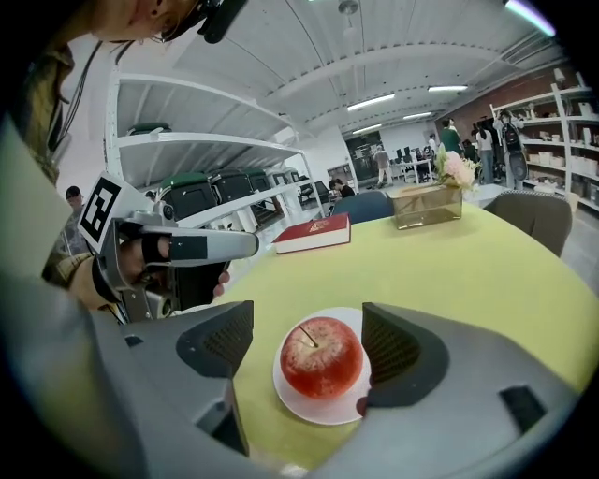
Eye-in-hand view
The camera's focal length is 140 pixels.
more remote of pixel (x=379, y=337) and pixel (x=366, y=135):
pixel (x=366, y=135)
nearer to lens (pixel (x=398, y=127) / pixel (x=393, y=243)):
pixel (x=393, y=243)
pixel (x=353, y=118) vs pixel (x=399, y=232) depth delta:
3701 millimetres
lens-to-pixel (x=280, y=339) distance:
200 millimetres
